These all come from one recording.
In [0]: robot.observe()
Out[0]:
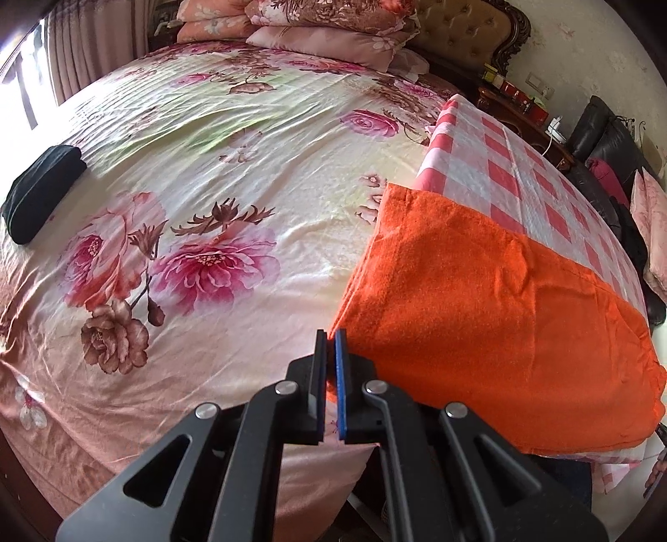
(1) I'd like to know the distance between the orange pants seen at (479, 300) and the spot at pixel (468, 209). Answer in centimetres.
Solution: 8.3
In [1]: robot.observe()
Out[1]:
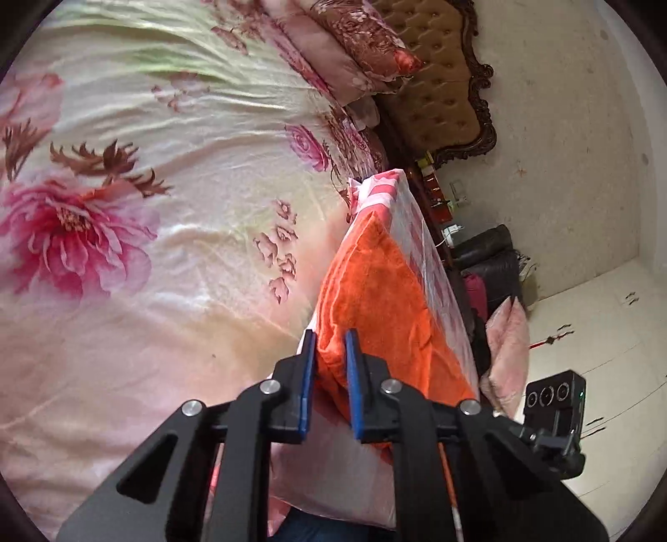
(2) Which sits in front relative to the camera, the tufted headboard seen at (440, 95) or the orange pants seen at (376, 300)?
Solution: orange pants
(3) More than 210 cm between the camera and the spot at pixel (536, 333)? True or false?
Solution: False.
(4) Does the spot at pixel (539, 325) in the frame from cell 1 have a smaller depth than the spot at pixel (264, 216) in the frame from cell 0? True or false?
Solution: False.
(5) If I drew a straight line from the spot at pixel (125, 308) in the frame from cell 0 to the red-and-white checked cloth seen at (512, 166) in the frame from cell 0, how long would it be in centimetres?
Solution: 54.7
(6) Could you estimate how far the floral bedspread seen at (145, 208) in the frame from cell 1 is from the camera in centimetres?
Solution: 17.2
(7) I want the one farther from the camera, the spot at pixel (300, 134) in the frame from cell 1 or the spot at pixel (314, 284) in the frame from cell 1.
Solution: spot at pixel (300, 134) in the frame from cell 1
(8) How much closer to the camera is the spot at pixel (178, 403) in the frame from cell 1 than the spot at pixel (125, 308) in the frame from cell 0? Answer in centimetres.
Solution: 6.4
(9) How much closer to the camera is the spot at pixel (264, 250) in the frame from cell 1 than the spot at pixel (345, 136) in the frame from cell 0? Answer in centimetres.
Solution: 14.4
